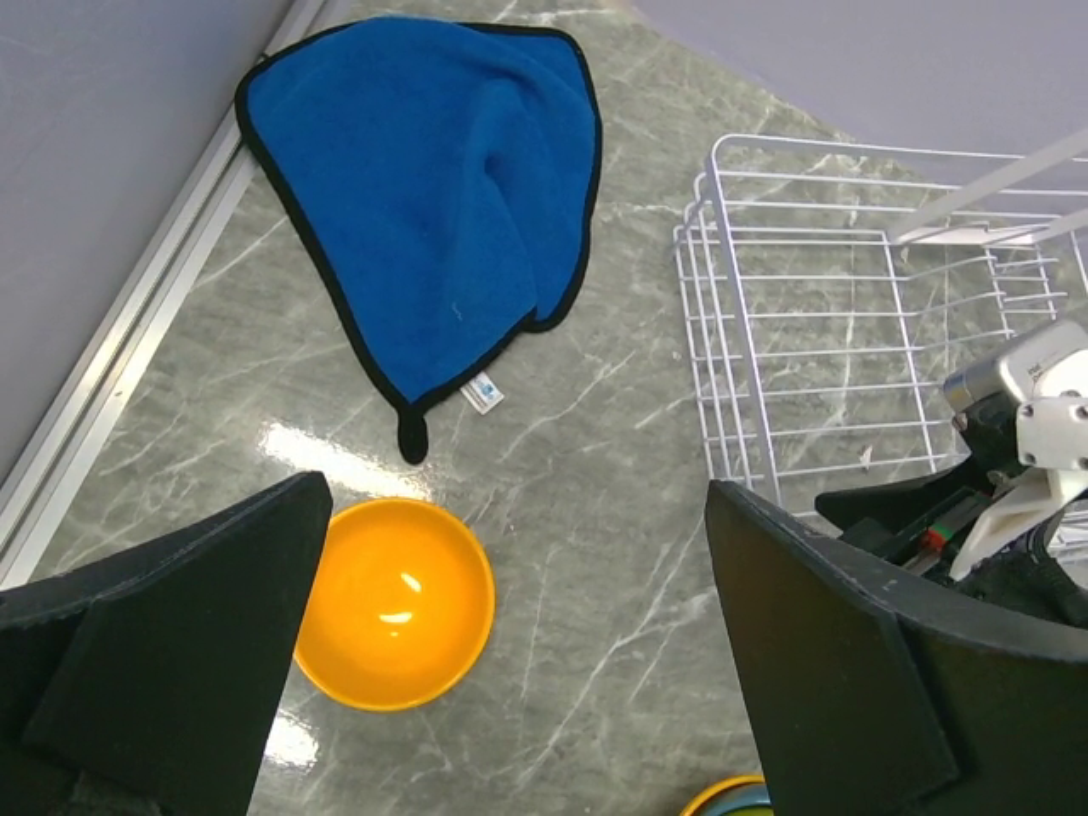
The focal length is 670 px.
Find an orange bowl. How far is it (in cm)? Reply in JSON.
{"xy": [398, 619], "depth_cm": 39.2}
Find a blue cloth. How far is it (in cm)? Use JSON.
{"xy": [429, 148], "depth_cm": 47.9}
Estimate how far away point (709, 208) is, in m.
0.54
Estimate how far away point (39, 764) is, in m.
0.07
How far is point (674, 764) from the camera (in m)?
0.44
